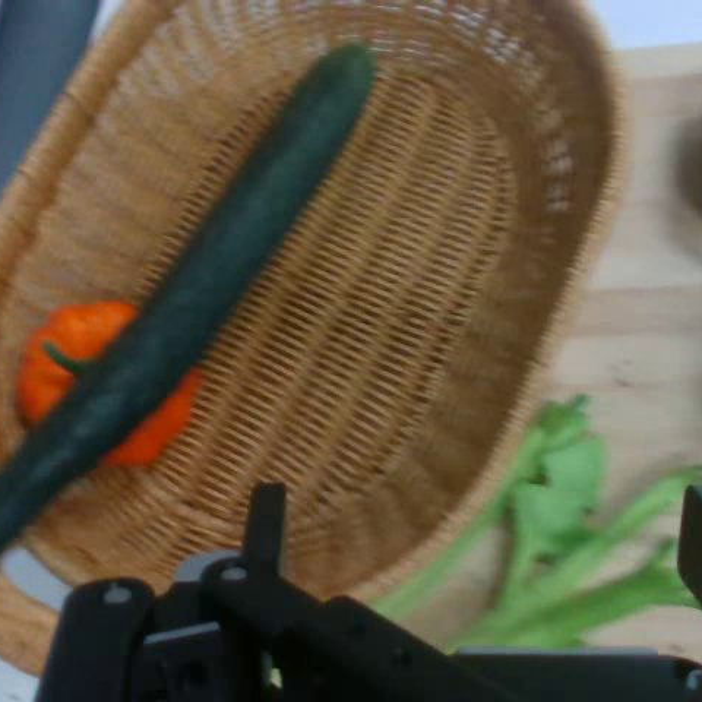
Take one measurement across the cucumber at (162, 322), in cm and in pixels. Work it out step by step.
True span ~ 3.6 cm
Edges: (140, 305), (204, 355)
Span in the image = sqrt((204 - 140)**2 + (355 - 305)**2) = 81 px
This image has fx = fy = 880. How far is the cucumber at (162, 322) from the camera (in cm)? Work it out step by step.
Distance = focal length * true span / span in the image = 880 * 3.6 / 81 = 39.1 cm
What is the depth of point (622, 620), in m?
0.395
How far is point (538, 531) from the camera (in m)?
0.402
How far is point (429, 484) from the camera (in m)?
0.402
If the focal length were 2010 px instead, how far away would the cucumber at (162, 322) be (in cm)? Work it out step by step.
Distance = focal length * true span / span in the image = 2010 * 3.6 / 81 = 89.3 cm
